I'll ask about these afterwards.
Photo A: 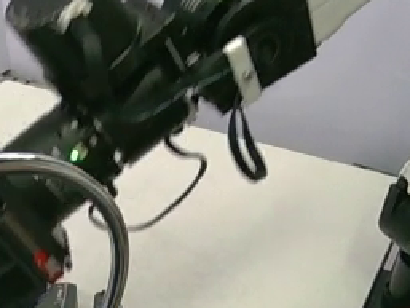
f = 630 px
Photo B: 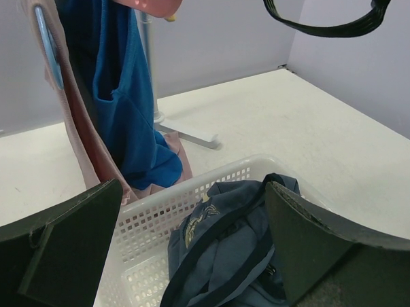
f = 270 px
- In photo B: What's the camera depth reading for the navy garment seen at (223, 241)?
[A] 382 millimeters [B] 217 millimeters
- [A] 382 millimeters
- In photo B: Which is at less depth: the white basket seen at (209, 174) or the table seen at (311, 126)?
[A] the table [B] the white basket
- [B] the white basket
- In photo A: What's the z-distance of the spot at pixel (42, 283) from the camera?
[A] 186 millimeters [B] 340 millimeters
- [B] 340 millimeters
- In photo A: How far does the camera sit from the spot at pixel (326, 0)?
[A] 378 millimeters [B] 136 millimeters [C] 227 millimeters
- [A] 378 millimeters
